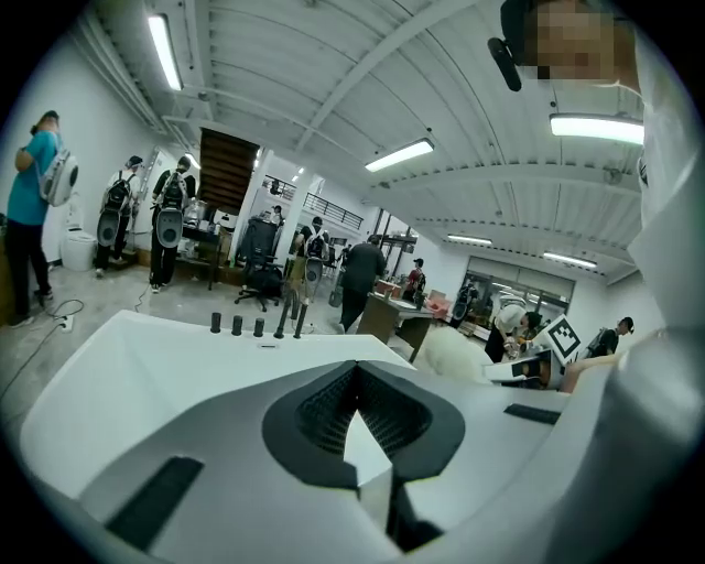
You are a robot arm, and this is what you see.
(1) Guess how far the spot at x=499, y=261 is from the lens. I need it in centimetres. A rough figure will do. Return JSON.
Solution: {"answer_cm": 429}
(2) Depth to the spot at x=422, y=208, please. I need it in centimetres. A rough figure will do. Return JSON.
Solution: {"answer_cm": 388}
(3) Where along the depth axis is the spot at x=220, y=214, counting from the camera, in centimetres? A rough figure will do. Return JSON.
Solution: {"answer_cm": 286}
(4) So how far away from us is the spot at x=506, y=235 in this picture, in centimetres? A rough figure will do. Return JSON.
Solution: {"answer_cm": 318}
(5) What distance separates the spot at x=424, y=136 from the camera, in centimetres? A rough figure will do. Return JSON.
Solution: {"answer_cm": 165}
